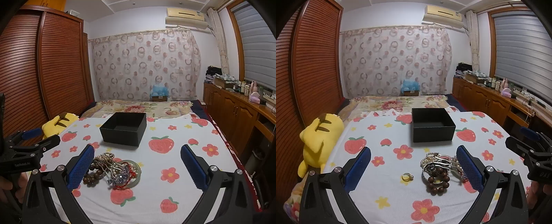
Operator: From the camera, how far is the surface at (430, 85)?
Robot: Approximately 2.22 meters.
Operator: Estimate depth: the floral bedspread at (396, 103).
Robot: 1.32 meters, roughly.
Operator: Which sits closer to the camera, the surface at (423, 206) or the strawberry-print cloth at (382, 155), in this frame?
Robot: That's the surface at (423, 206).
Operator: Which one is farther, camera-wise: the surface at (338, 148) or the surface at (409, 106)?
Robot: I think the surface at (409, 106).
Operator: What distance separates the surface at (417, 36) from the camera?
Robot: It's 1.68 meters away.
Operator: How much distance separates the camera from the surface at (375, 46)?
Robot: Maybe 1.65 meters.
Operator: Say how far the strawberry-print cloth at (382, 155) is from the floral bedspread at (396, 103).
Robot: 1.09 meters or so.
